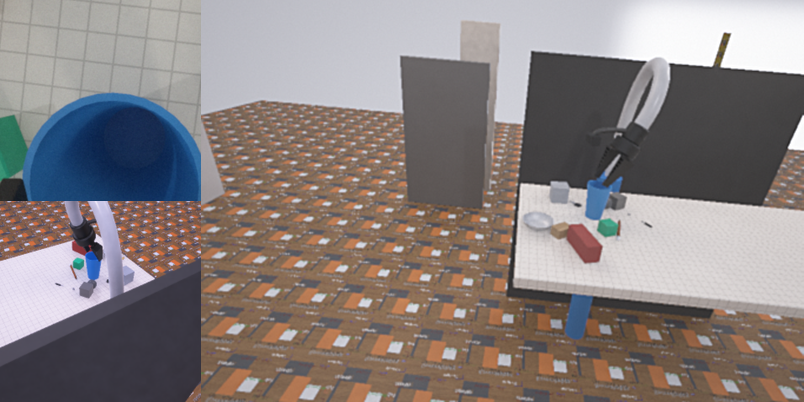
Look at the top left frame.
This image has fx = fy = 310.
Input: I need the actual distance from the spot at pixel [143, 68] to the cup @ [114, 173], not the on-screen one.
Output: Approx. 7.4 cm
Input: Please estimate how far the spot at pixel [1, 168] lies from the spot at pixel [41, 65].
Output: Approx. 7.5 cm
Input: From this vantage point, how far off is the cup @ [114, 173]?
Output: Approx. 20.3 cm
Input: how far between the spot at pixel [33, 167] and the spot at pixel [123, 112]
Output: Approx. 10.2 cm
Input: How far away from the viewer does the spot at pixel [41, 65] sit?
Output: Approx. 23.0 cm
Input: Checking: how far is the spot at pixel [29, 60] from my camera right now?
Output: Approx. 23.2 cm
